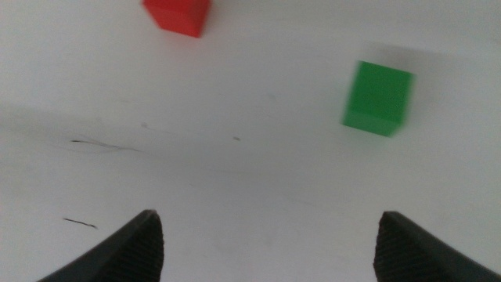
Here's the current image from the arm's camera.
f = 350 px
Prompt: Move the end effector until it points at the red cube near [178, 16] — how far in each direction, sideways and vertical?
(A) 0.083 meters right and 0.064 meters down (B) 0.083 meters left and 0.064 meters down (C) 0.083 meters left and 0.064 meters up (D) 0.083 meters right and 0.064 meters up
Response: C

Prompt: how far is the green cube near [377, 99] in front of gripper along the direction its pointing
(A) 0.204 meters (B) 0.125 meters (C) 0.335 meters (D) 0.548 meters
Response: A

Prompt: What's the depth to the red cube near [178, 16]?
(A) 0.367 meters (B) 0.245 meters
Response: A

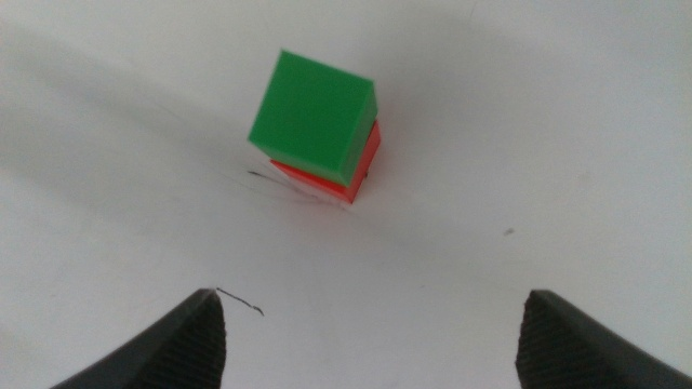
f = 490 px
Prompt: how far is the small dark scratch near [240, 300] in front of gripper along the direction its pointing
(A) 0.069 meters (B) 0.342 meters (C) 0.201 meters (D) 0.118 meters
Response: C

